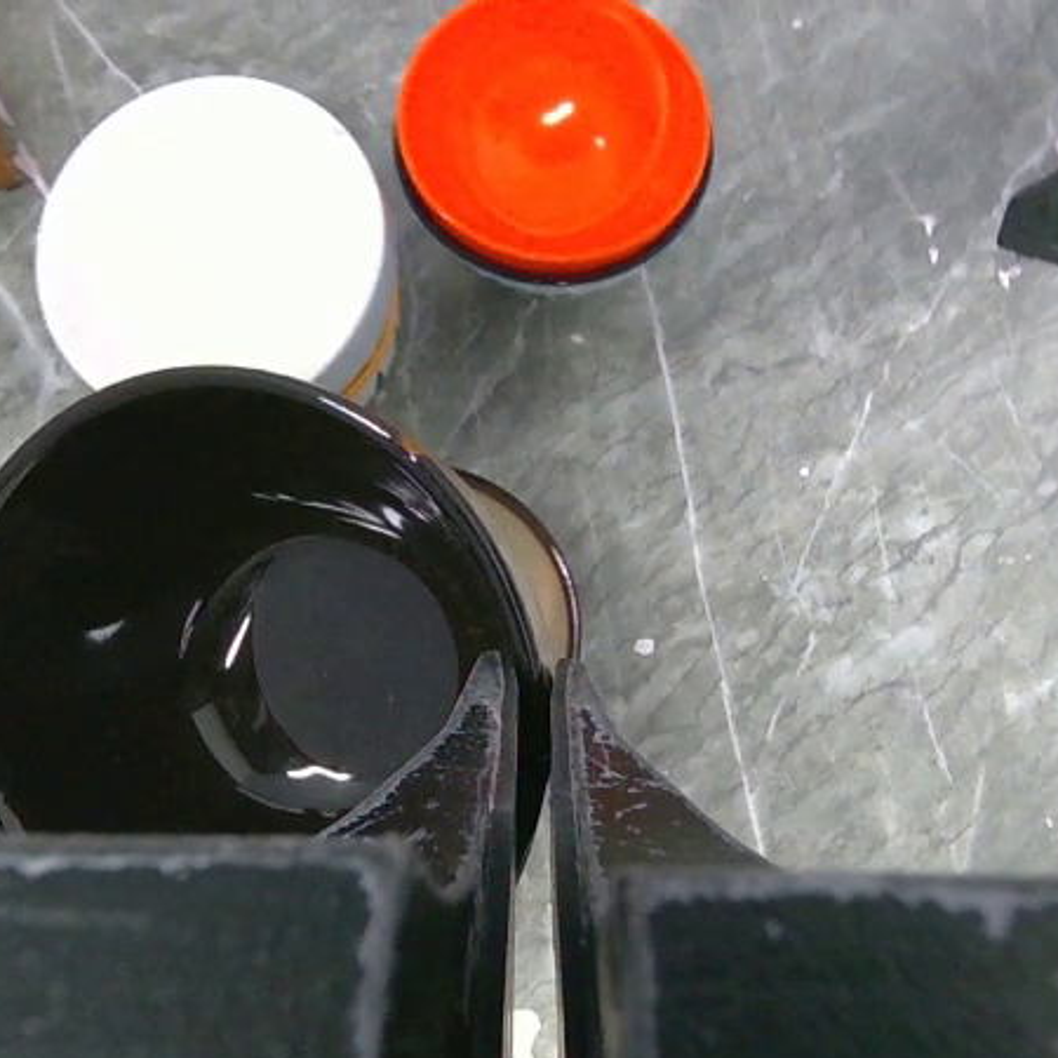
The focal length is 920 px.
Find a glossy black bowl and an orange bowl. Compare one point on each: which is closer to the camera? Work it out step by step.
Glossy black bowl: at (226, 600), depth ~ 19.7 cm
Orange bowl: at (556, 142), depth ~ 35.9 cm
Depths: 19.7 < 35.9
Closer: glossy black bowl
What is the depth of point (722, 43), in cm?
42.0
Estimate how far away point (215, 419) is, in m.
0.16
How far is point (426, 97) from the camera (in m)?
0.33
